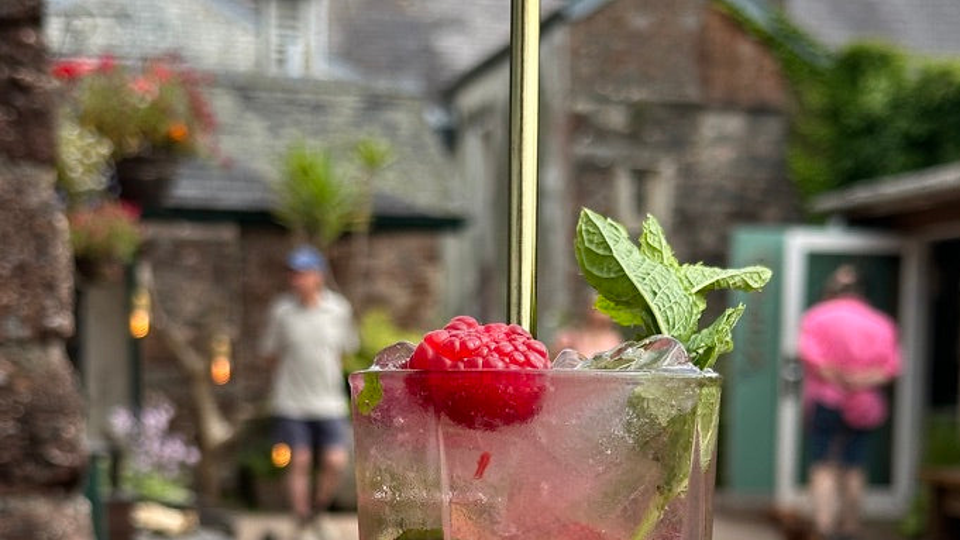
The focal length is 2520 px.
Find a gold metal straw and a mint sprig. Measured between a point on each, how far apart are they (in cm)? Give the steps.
Gold metal straw: pixel (523, 151), depth ~ 51.9 cm
Mint sprig: pixel (659, 285), depth ~ 53.1 cm
Gap in the image plane ~ 3.9 cm
Depth gap = 53.1 - 51.9 = 1.2 cm
Total distance = sqrt(gap in the image plane**2 + depth gap**2) = sqrt(3.9**2 + 1.2**2) = 4.1 cm
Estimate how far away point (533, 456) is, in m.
0.50
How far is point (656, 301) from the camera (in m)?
0.53
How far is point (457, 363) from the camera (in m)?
0.50
